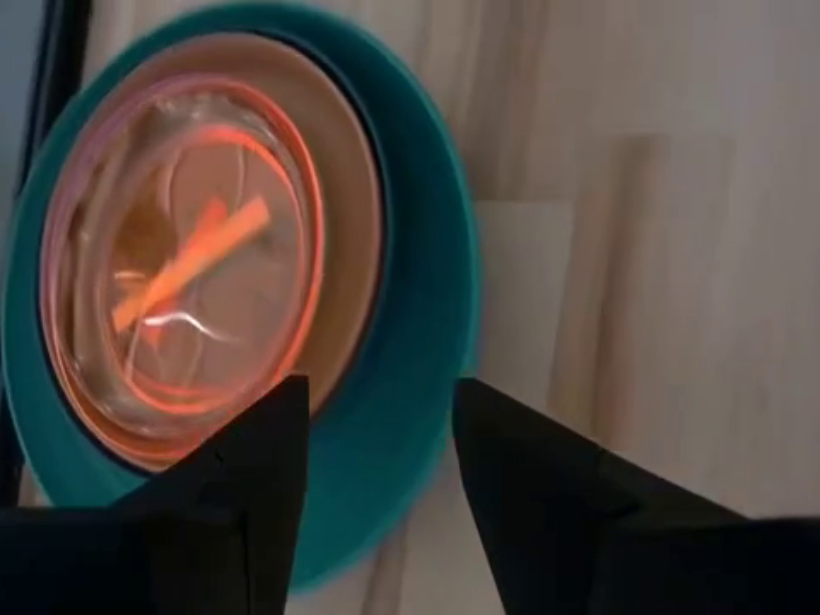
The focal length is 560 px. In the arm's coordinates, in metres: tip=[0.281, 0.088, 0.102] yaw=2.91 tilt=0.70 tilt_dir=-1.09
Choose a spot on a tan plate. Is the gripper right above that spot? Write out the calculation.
Tan plate: pixel (251, 58)
Spot straight below the gripper: (513, 407)
Error right in the picture ≈ -0.076 m
Error up in the picture ≈ 0.130 m
Picture right, in the arm's axes = (cos(yaw), sin(yaw)) = (cos(2.91), sin(2.91)) = (-0.973, 0.230)
Picture up, in the arm's axes = (-sin(yaw), cos(yaw)) = (-0.230, -0.973)
Move = error right × picture right + error up × picture up = -0.076 × (-0.973, 0.230) + 0.130 × (-0.230, -0.973) = (0.044, -0.144) m
Goal = tip + move = (0.281, 0.088) + (0.044, -0.144) = (0.325, -0.056) m
Distance to move = √(0.044² + (-0.144)²) = 0.151 m
Lined up (within 0.02 m)? 0.151 ≥ 0.02, so no
